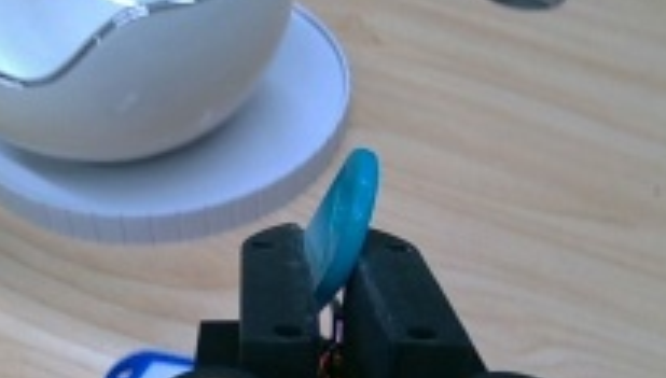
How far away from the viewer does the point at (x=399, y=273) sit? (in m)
Around 0.095 m.
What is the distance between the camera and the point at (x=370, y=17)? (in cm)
Around 37.2 cm.
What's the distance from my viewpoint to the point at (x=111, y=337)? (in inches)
Around 8.8 in.
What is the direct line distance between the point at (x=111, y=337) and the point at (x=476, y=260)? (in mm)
Around 133 mm.
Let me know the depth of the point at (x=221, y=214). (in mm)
Around 255 mm.
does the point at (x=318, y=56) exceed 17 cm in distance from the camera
Yep.
